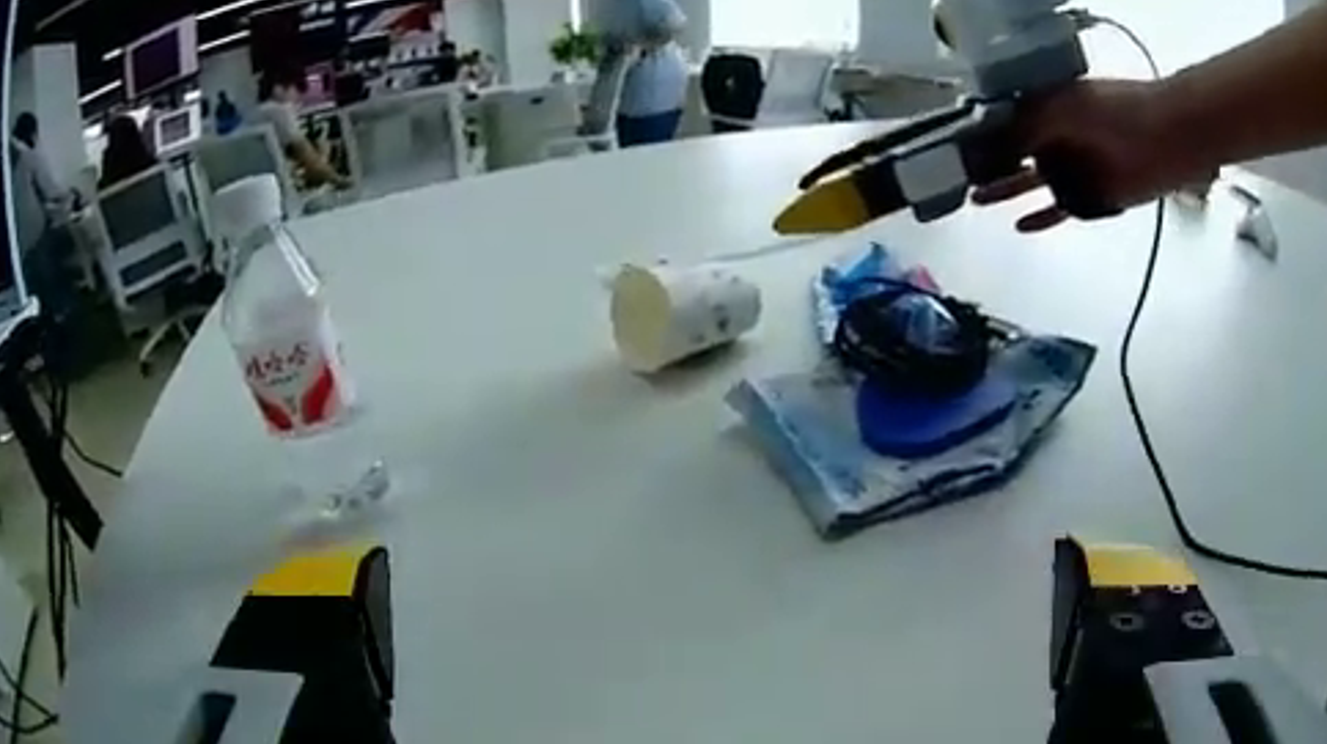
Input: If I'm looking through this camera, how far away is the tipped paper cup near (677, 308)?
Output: Around 34.2cm.
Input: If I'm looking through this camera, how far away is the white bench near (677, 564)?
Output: Around 23.8cm.
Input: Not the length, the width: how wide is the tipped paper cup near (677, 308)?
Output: Approximately 5.8cm.
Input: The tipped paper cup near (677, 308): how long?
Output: 9.6cm.
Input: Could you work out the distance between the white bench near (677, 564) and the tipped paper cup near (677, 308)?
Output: 15.3cm or so.
